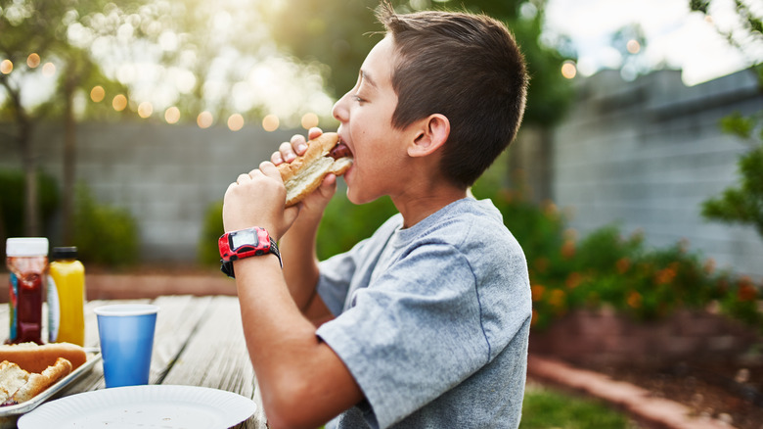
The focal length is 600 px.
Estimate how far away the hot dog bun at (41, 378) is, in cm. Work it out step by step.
Opposite edges: (10, 400), (70, 361)
True size ≈ 15.7 cm
Apparent size = √((70 - 10)² + (400 - 361)²) = 72 px
Distance from the camera = focal length × true size / apparent size = 600 × 15.7 / 72 = 130.8 cm
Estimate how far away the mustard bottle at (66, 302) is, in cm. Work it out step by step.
Opposite edges: (66, 246), (66, 342)
True size ≈ 26.7 cm
Apparent size = 342 - 246 = 96 px
Distance from the camera = focal length × true size / apparent size = 600 × 26.7 / 96 = 166.9 cm
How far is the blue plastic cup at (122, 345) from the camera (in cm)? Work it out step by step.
Opposite edges: (126, 304), (126, 386)
True size ≈ 20.3 cm
Apparent size = 386 - 304 = 82 px
Distance from the camera = focal length × true size / apparent size = 600 × 20.3 / 82 = 148.5 cm
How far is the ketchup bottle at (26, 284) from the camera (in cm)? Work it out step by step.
Opposite edges: (26, 237), (26, 343)
True size ≈ 28.3 cm
Apparent size = 343 - 237 = 106 px
Distance from the camera = focal length × true size / apparent size = 600 × 28.3 / 106 = 160.2 cm
